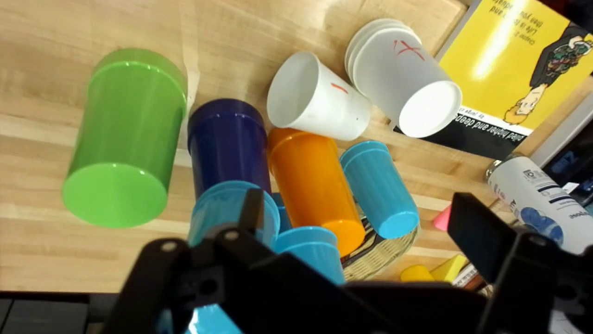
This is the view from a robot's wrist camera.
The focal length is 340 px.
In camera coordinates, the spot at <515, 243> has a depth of 116 mm.
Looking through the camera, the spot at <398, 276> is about 741 mm away.
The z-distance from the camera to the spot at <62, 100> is 325 mm.
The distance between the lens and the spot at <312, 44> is 344 mm.
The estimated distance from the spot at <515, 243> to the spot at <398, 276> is 675 mm.
